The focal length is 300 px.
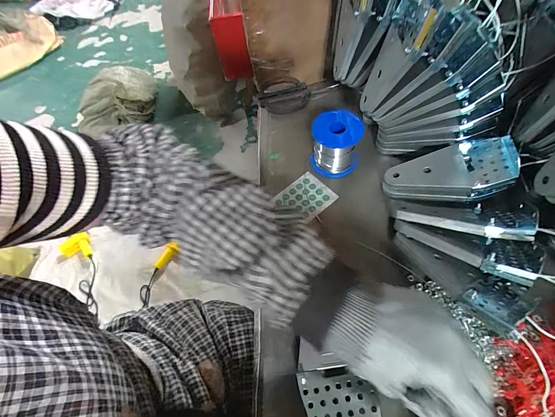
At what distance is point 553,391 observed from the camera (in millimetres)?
251

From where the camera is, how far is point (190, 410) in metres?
0.34

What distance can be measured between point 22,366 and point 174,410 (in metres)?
0.22

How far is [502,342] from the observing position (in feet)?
0.93

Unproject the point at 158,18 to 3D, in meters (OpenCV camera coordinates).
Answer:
(-0.797, -1.277, 1.987)

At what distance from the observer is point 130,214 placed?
276mm

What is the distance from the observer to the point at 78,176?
0.741 feet

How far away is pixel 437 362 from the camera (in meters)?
0.18

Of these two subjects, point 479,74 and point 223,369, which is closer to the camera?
point 479,74

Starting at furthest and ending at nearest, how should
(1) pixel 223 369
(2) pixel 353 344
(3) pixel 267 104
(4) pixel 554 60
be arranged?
(3) pixel 267 104 → (1) pixel 223 369 → (4) pixel 554 60 → (2) pixel 353 344

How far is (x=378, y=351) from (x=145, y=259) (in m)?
1.24

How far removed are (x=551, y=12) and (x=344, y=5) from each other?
8.38 inches

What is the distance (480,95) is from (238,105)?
1.52 metres

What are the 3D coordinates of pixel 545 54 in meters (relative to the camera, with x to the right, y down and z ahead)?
(0.278, -0.160, 0.306)

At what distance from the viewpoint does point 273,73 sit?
0.52 metres

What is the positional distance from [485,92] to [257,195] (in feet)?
0.89

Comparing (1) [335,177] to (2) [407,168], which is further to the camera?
(1) [335,177]

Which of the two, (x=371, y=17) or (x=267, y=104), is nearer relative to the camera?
(x=371, y=17)

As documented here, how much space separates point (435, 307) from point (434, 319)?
0.01 m

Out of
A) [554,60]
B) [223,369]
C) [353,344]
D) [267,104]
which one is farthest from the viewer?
[267,104]

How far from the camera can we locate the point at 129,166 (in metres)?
0.26

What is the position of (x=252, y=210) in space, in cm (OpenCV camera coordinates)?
(-2.3, 0.1, 27.0)

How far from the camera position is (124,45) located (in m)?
2.30
